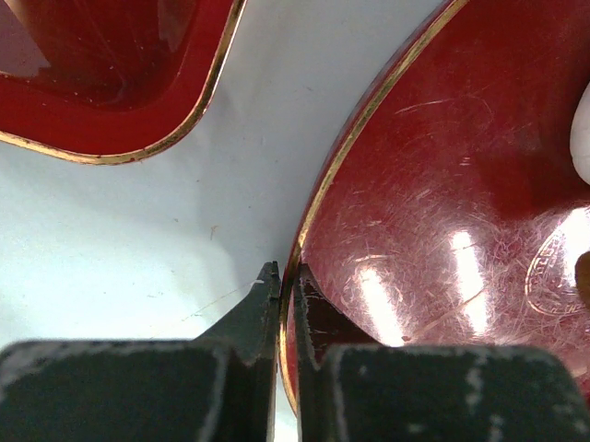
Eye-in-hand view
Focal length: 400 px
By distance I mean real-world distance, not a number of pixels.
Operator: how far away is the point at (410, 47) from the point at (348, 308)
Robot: about 10.2cm
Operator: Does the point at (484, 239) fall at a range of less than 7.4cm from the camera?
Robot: no
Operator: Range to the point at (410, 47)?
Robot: about 11.8cm
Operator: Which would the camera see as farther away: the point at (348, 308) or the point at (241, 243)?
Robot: the point at (348, 308)
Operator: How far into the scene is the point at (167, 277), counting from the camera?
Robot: about 14.6cm
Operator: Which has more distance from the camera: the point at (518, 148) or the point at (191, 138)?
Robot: the point at (518, 148)
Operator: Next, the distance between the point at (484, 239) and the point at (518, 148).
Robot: about 3.9cm
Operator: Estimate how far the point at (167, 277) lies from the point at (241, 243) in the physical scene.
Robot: about 3.1cm
